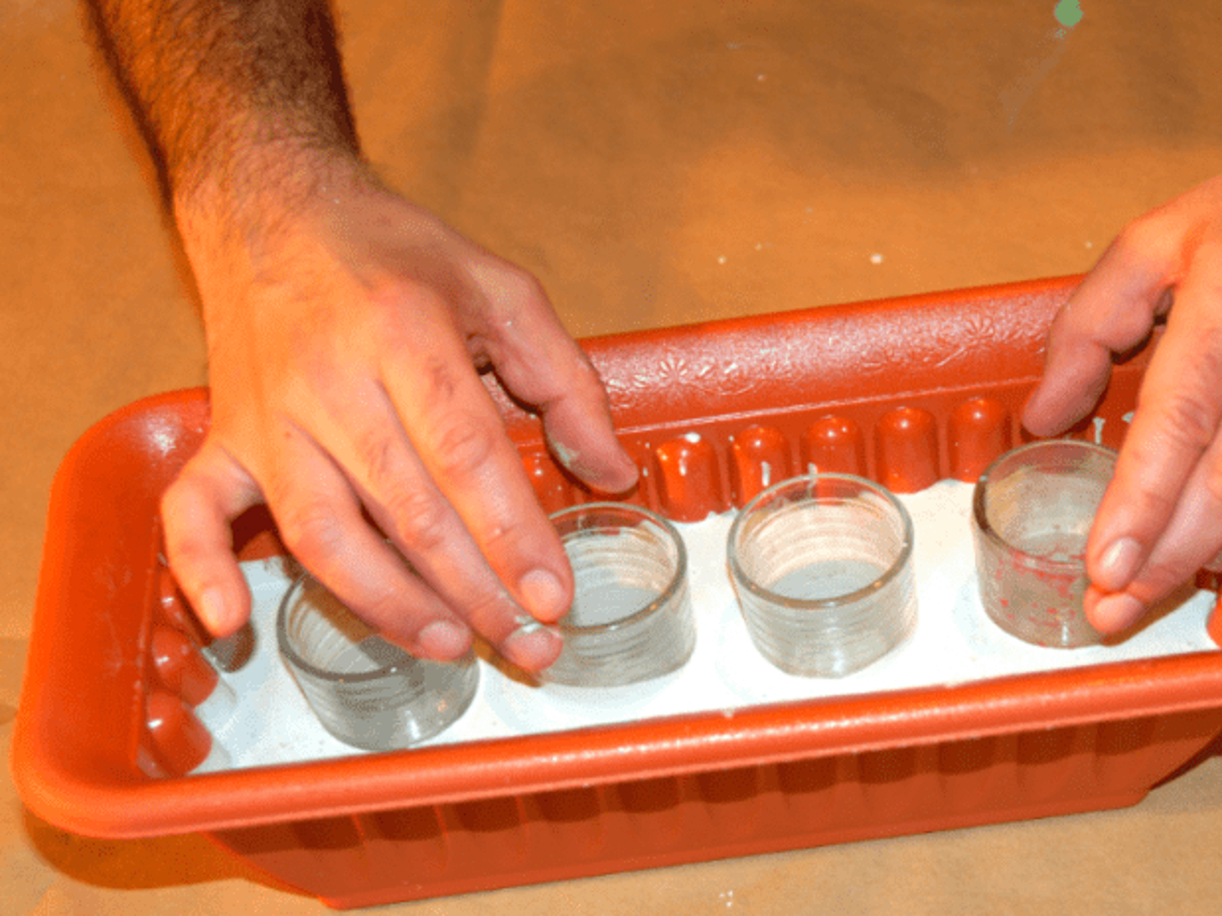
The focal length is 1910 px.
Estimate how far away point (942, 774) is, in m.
0.61
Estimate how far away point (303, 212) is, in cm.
62.0
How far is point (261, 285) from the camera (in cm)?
60.4
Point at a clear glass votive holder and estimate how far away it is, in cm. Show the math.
Location: (1039, 537)
Edge pixels: (1029, 642), (1047, 441)
Apparent size = √((1047 − 1029)² + (642 − 441)²) = 202 px
Real size ≈ 6.8 cm
Distance from the camera = focal length × real size ÷ apparent size = 1910 × 6.8 ÷ 202 = 64.3 cm
